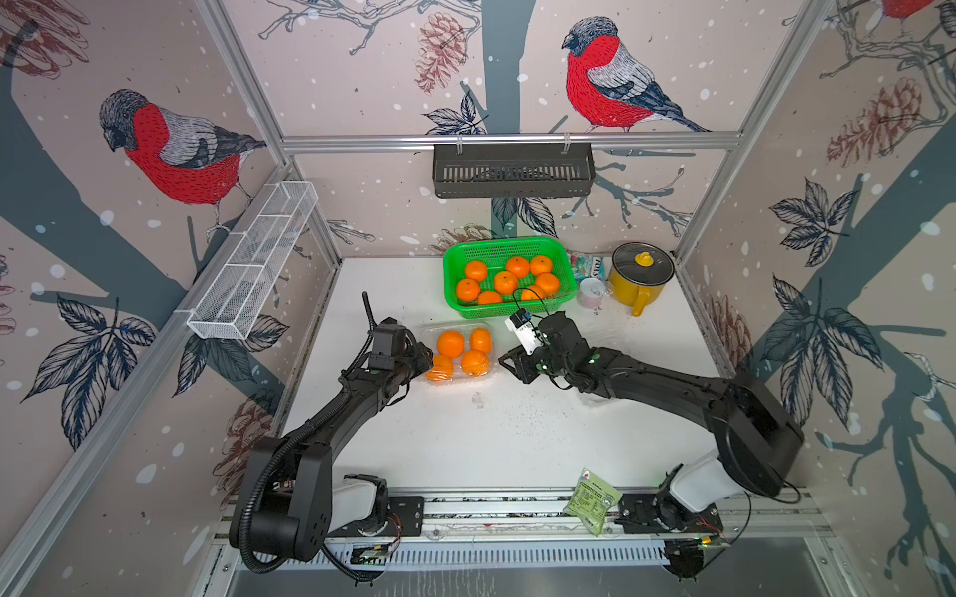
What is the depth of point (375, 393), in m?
0.603
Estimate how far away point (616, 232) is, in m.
1.209
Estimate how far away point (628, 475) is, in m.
0.807
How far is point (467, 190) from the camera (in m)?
0.930
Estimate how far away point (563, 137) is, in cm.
92.9
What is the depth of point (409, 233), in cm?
120.2
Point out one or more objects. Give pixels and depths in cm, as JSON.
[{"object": "black wire shelf basket", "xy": [464, 170], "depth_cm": 107.8}, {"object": "green snack packet", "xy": [586, 264], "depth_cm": 116.0}, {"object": "green sachet on rail", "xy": [588, 503], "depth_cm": 75.4}, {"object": "yellow pot with lid", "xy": [640, 270], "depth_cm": 102.6}]
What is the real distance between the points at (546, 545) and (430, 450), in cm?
31.1
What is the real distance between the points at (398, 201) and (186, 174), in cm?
51.7
